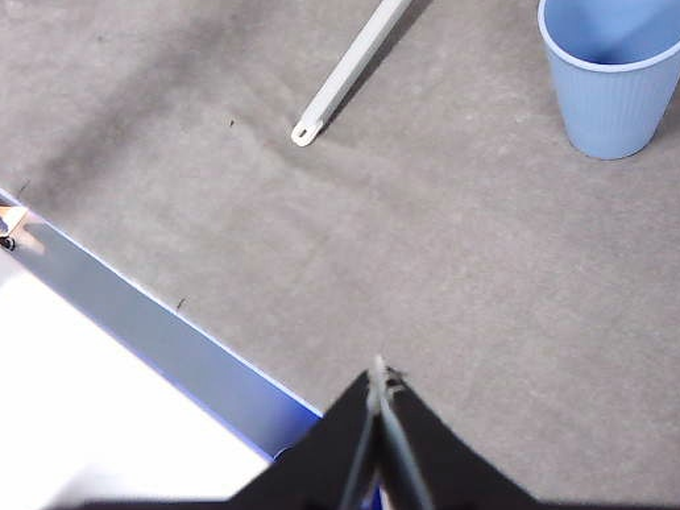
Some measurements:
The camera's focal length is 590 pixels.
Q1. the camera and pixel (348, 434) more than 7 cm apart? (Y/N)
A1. Y

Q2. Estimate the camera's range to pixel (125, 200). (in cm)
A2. 51.2 cm

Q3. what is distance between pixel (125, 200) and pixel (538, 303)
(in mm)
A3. 344 mm

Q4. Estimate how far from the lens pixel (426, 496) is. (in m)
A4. 0.080 m

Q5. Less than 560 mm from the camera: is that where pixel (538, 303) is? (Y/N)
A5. Y

